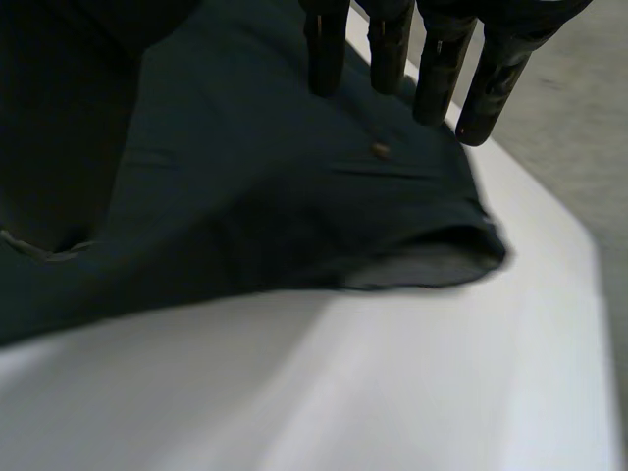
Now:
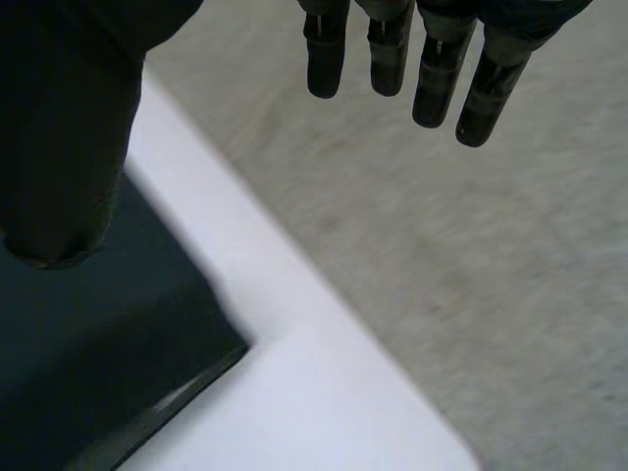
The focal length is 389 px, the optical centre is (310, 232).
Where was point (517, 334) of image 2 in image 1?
out of view
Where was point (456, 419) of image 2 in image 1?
[566, 193]
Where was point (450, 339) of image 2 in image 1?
[562, 111]
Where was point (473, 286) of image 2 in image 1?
[592, 46]
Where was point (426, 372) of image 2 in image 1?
[534, 151]
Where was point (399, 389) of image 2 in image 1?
[507, 166]
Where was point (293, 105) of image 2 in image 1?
out of view
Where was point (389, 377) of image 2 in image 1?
[496, 155]
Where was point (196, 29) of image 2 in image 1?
out of view
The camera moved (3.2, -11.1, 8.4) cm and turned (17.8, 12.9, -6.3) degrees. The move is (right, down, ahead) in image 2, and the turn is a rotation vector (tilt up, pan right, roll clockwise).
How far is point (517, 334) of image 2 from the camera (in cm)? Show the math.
Same point in image 1: out of view, so can't triangulate
Depth by eye ≈ 54.3 cm
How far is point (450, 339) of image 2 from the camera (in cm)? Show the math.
Same point in image 1: (562, 111)
Lens distortion: small
Corrected for the turn = (562, 111) rotated by (-17.8, -12.9, 6.3) degrees = (449, 261)
Shift in y = 261 - 339 = -78 px
Pixels from centre = 261 - 232 = 29 px
Depth = (focal length × move down - pixels from centre × move ahead) / shift = (389 × (-11.1) - 29 × 8.4) / (-78) = (-4317.9 - 243.6) / (-78) = -4561.5 / (-78) = 58.5 cm
